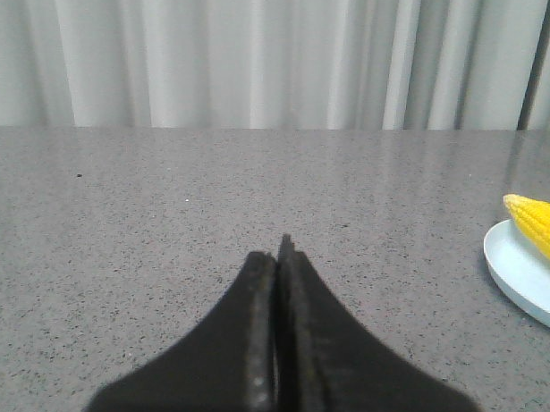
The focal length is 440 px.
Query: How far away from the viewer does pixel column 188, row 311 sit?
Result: 35.5cm.
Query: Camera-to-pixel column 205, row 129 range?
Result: 77.1cm.
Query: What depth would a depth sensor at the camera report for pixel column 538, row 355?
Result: 31.8cm.
